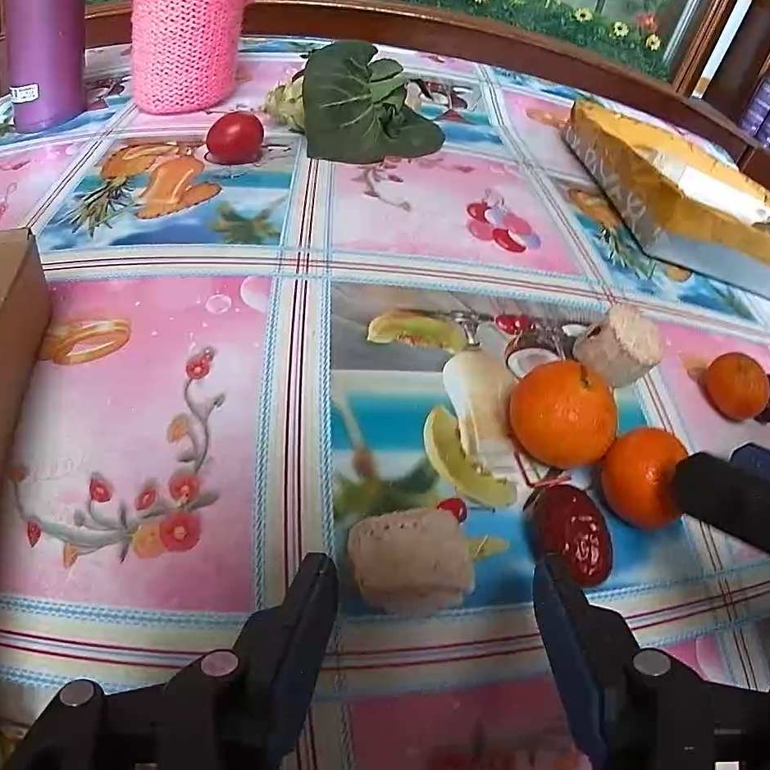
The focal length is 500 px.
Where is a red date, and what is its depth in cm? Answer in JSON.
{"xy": [575, 534], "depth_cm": 13.5}
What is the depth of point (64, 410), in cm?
13.1
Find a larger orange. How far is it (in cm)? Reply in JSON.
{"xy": [562, 412], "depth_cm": 14.9}
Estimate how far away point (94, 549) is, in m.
0.112
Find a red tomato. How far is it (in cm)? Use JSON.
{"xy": [234, 138], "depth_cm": 21.9}
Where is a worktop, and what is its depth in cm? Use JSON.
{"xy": [152, 415], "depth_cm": 14.0}
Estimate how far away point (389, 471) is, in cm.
15.1
